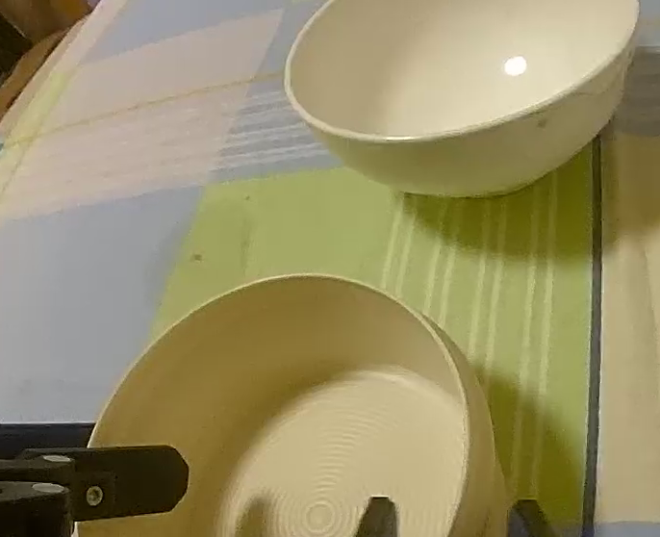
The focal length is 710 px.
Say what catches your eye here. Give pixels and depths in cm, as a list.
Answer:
- cream ridged bowl [334,411]: 23.3 cm
- white bowl [459,63]: 28.0 cm

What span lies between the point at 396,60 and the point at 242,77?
131 millimetres

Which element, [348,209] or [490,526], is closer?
[490,526]

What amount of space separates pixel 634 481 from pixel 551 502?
2.4 cm

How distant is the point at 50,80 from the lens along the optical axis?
509 millimetres

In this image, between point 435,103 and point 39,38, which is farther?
point 39,38

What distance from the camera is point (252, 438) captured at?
0.777ft

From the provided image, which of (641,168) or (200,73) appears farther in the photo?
(200,73)

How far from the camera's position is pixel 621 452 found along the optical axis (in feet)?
0.611

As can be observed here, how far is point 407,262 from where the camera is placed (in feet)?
0.858

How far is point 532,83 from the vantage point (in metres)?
0.268

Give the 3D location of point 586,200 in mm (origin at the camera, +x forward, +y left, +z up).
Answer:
(244, -90, 25)

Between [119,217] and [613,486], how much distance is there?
10.52 inches

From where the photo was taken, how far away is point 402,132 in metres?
0.279

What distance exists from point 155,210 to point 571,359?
21.6 centimetres

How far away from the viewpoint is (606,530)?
17.5 centimetres

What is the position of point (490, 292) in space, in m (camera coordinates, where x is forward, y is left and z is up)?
(0.239, -0.054, -0.008)

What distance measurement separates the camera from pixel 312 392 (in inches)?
9.39
